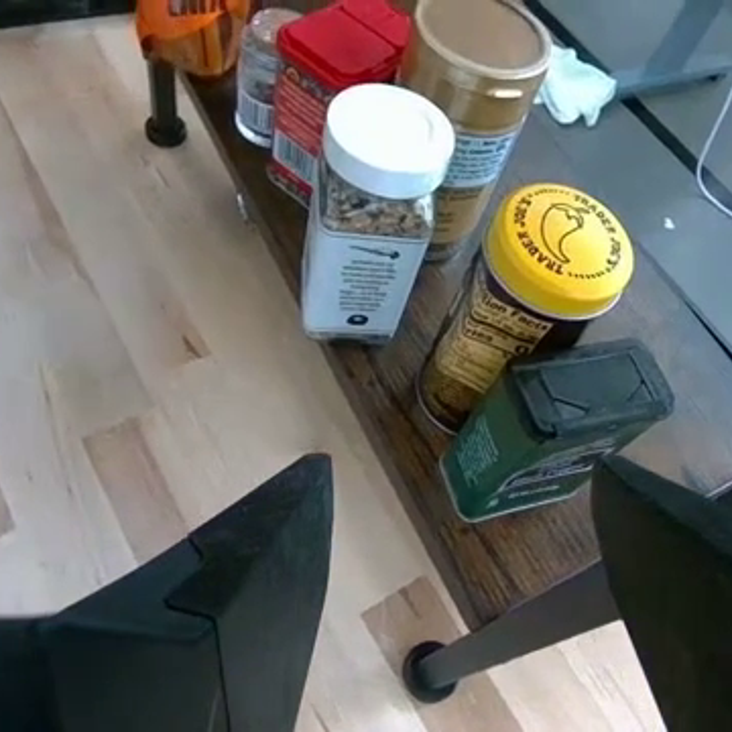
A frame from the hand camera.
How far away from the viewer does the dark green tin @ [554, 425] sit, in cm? 20.7 cm.
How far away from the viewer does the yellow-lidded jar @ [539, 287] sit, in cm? 20.7 cm.
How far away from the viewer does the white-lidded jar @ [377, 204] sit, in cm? 22.7 cm.
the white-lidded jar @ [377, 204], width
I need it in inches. 1.6 in.
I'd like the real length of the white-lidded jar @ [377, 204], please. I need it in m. 0.105 m.
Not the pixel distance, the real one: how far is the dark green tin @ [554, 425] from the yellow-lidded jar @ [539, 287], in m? 0.044 m.
